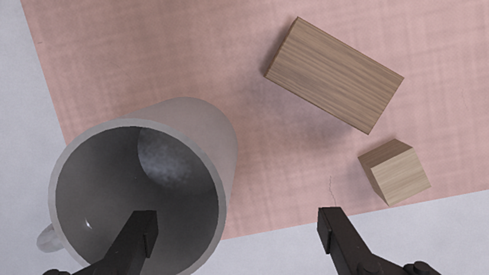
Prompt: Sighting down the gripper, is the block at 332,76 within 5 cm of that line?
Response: No.

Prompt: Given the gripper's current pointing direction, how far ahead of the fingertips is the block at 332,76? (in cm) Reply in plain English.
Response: Projected onto the approach axis, the distance from the fingertips to the block at 332,76 comes to 7.7 cm.

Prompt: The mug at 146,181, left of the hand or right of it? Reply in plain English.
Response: The mug at 146,181 lies to the gripper's left.

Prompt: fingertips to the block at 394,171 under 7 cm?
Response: No.

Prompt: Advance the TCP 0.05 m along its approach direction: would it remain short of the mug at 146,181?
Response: Yes.

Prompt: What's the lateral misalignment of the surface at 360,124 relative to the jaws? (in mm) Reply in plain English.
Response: The lateral shift required before the jaws line up with the surface at 360,124 is 73 mm to the right.

